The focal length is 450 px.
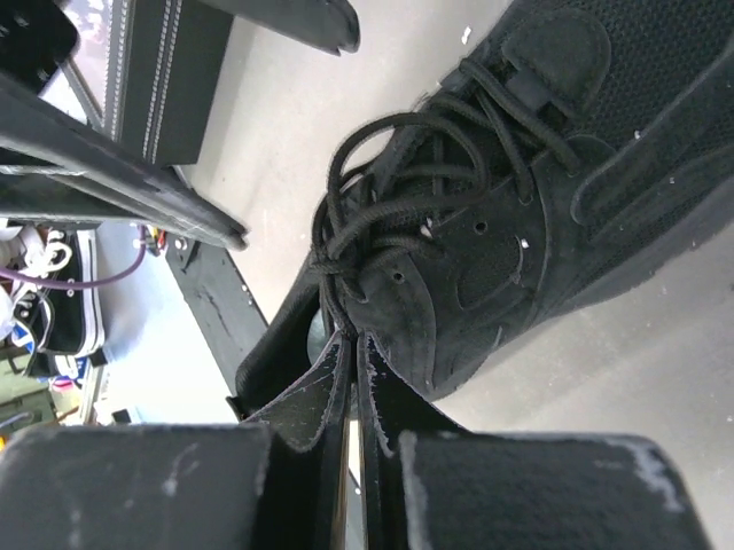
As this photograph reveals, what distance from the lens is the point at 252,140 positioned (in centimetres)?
36.7

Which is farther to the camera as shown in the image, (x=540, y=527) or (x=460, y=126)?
(x=460, y=126)

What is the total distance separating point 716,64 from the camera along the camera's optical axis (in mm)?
114

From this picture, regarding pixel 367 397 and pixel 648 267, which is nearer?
pixel 367 397

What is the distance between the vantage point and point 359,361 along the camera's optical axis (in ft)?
0.371

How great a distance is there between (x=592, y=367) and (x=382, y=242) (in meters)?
0.129

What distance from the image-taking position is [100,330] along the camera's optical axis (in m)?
0.688

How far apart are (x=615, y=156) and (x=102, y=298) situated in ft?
2.730

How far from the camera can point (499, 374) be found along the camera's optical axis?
0.244 m

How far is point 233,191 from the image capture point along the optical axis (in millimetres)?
403

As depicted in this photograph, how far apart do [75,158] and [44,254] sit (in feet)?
2.306

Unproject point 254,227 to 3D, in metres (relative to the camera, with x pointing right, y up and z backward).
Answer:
(-0.098, 0.045, -0.391)

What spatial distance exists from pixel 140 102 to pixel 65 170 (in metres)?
0.305

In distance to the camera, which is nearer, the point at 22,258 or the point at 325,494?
the point at 325,494

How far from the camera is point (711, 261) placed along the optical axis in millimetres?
169

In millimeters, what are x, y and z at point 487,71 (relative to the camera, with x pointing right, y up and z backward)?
(36, 62, -134)

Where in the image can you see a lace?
(334,301)

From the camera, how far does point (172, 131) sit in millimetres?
394
